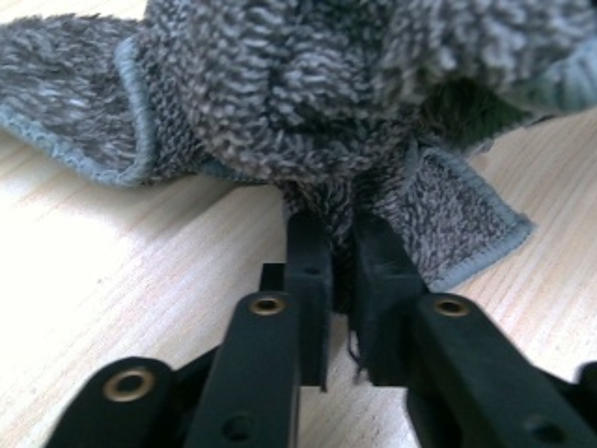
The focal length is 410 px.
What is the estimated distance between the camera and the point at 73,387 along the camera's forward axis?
0.10m

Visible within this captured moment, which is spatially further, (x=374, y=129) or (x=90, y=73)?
(x=90, y=73)

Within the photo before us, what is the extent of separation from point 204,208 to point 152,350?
1.60 inches

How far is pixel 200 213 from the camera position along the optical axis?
0.382ft

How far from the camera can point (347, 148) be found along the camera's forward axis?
76 millimetres

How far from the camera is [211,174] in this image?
11.5 centimetres

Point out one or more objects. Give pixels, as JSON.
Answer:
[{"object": "cloth", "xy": [316, 84]}]

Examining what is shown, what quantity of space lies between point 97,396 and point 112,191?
74 mm

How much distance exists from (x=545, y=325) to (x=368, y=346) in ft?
0.23

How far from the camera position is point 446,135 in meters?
0.10

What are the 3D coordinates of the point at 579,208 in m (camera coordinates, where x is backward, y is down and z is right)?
(-0.132, -0.005, 0.092)

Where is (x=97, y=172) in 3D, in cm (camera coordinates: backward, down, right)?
(-9.7, -1.2, -4.8)

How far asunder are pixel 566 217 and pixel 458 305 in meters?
0.09

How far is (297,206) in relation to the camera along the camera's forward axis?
0.10m

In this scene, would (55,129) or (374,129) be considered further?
(55,129)

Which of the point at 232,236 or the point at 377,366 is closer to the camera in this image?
the point at 377,366

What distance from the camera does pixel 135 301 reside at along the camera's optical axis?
0.342 feet

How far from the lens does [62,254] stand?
107 mm
